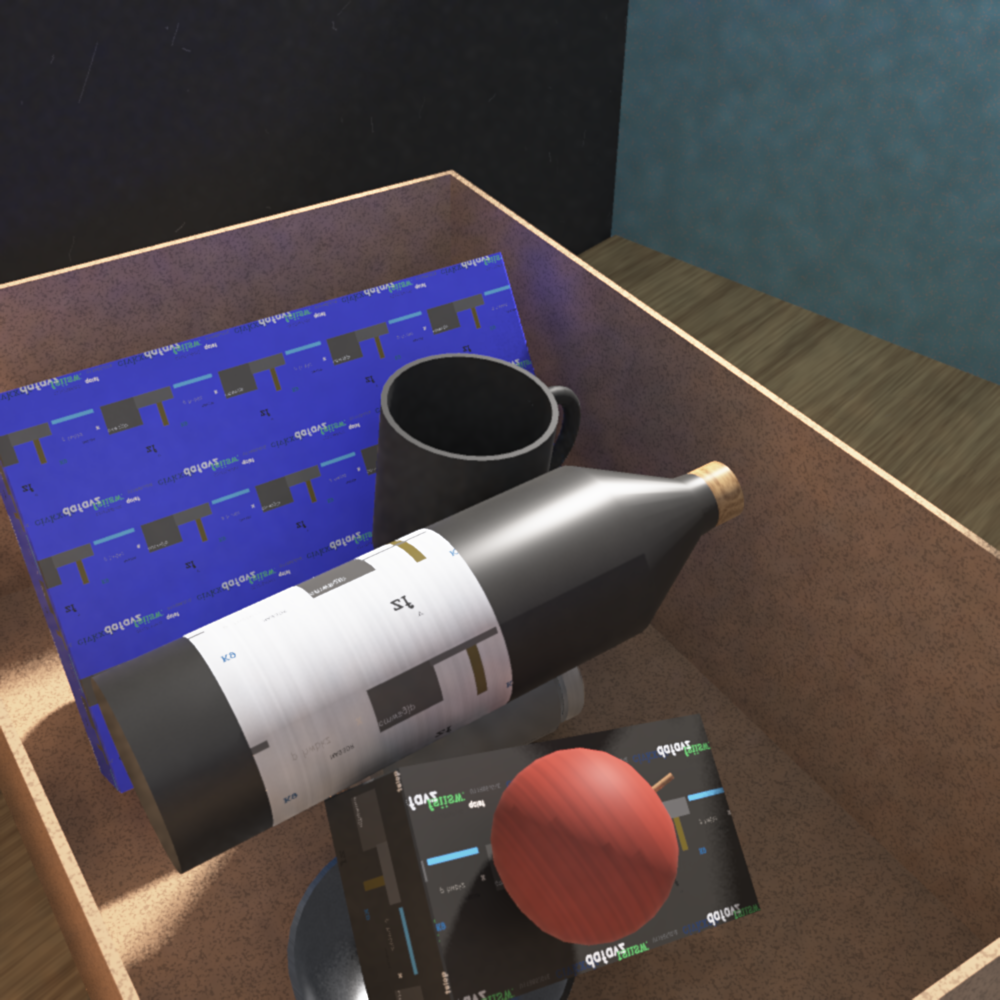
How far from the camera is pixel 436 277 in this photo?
2.438 ft

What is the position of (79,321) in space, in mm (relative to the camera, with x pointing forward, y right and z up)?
(774, -254, 108)

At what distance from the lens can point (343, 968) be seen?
2.058 feet

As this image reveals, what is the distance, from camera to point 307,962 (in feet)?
1.992

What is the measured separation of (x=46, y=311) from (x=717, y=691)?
0.465 m

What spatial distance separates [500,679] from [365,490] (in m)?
0.207

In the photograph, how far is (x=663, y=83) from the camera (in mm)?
1156

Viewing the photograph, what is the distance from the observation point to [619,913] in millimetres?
465

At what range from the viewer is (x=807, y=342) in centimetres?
112.3

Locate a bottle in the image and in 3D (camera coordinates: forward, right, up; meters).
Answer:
(397, 649), at (0.525, -0.042, -0.061)

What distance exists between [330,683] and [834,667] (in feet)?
0.994

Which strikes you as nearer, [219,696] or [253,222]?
[219,696]

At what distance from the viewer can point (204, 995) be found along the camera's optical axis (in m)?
0.629

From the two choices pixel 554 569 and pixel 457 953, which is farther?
pixel 554 569

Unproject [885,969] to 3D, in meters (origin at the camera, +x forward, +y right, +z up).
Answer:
(0.645, 0.194, -0.236)

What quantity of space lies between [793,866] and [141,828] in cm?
35.7

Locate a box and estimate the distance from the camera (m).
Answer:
[458, 896], 0.495 m

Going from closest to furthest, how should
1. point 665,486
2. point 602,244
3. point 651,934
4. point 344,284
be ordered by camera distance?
point 651,934
point 665,486
point 344,284
point 602,244

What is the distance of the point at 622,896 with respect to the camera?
1.515 ft
